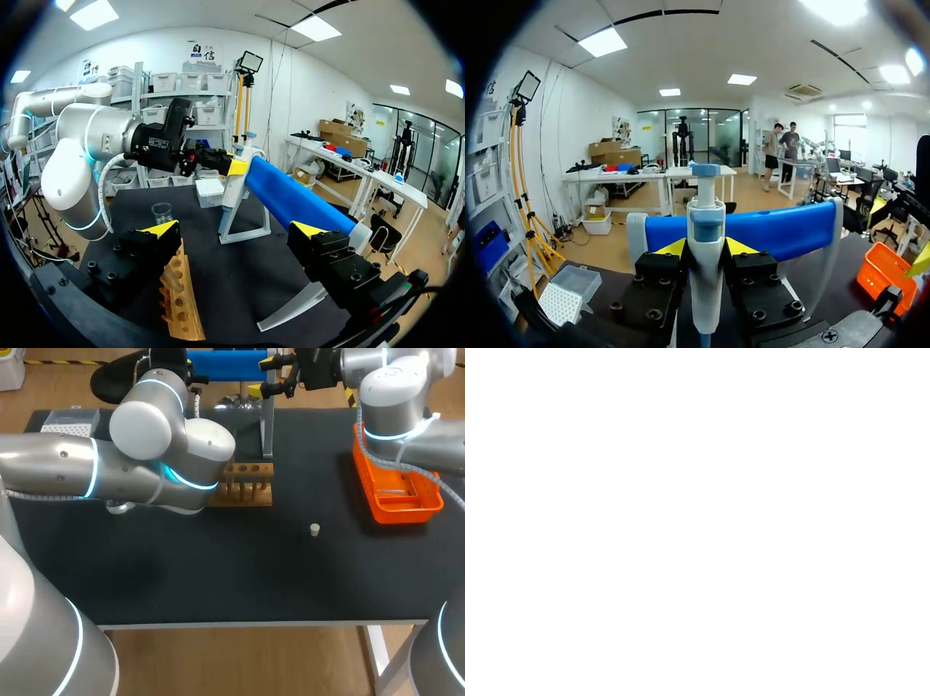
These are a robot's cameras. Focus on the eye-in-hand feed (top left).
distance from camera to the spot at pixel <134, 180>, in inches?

66.7in.

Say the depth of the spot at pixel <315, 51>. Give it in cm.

205.8cm.

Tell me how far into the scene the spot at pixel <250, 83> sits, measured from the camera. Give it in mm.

1742mm.

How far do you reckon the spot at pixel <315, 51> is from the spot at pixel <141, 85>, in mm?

3111mm.

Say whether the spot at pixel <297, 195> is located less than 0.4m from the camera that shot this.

Yep.

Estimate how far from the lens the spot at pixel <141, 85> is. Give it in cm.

137.2cm.

